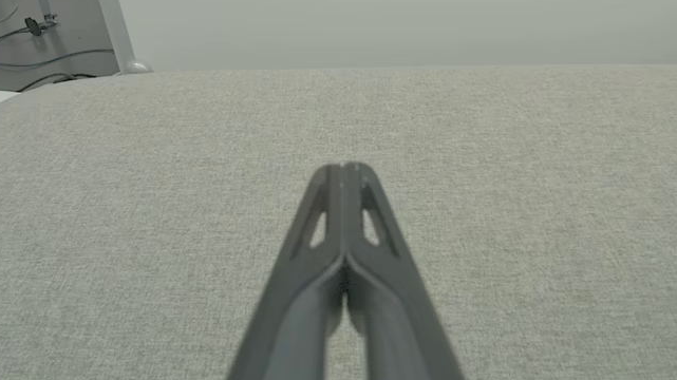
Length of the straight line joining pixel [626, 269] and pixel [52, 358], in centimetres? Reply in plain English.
Pixel [52, 358] lies at a distance from pixel [626, 269] of about 28.6 cm.
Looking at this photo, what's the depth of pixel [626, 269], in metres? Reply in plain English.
The camera sees pixel [626, 269] at a depth of 0.267 m.
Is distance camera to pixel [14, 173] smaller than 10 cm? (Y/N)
N
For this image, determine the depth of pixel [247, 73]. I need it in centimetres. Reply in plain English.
The camera is separated from pixel [247, 73] by 46.5 cm.
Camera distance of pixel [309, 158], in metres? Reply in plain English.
Pixel [309, 158] lies at roughly 0.344 m from the camera.
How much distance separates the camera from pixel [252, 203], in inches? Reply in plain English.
Measured from the camera, pixel [252, 203] is 12.3 in away.
